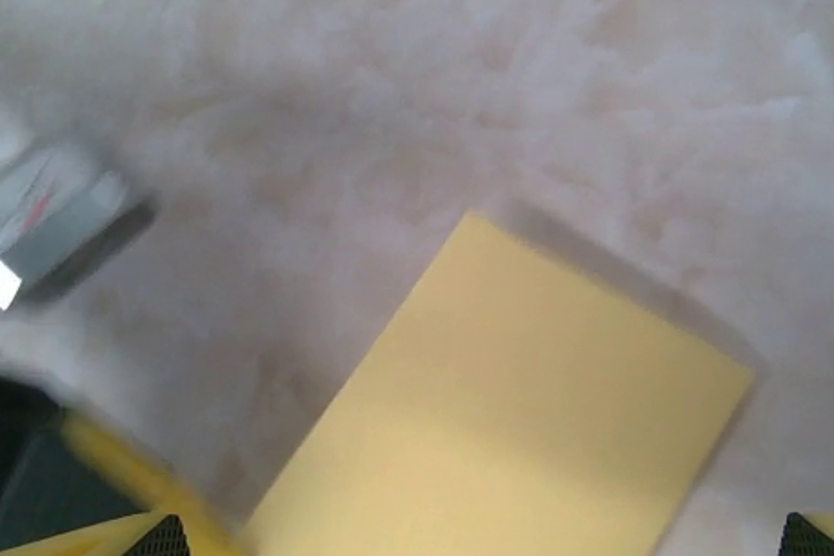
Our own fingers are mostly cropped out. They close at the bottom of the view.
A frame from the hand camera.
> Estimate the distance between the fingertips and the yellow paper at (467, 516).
Approx. 0.113m.
